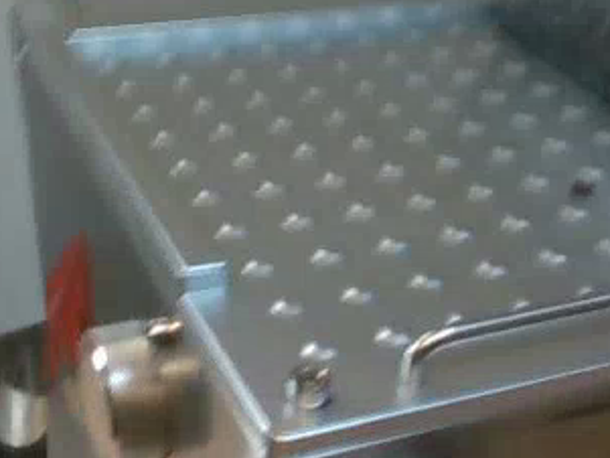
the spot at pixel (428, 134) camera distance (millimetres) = 360
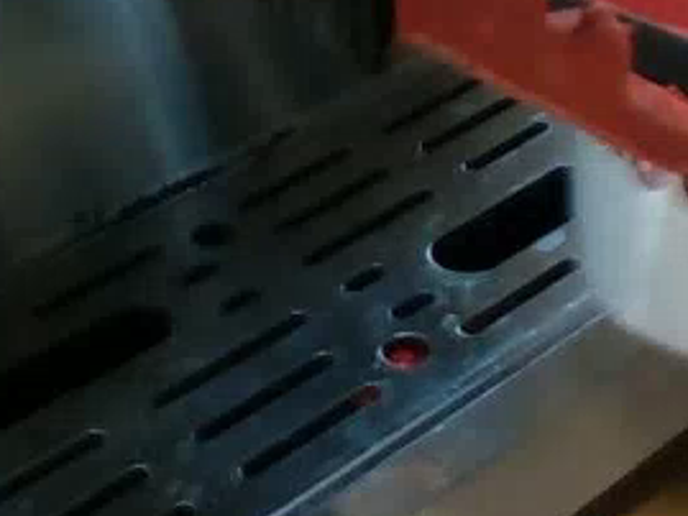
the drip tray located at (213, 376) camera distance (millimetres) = 330
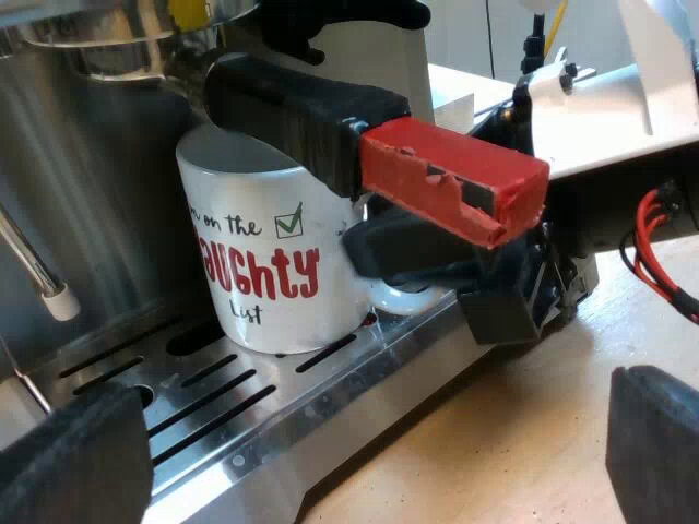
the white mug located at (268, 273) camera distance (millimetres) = 288
